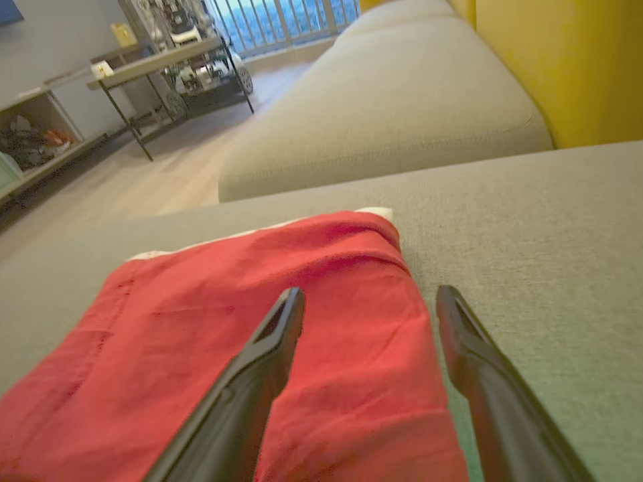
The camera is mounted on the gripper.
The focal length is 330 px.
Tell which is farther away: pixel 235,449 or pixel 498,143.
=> pixel 498,143
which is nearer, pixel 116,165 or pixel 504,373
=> pixel 504,373
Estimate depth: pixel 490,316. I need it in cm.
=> 15.8 cm
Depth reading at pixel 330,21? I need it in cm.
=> 355.5 cm
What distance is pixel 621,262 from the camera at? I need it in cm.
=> 15.8 cm
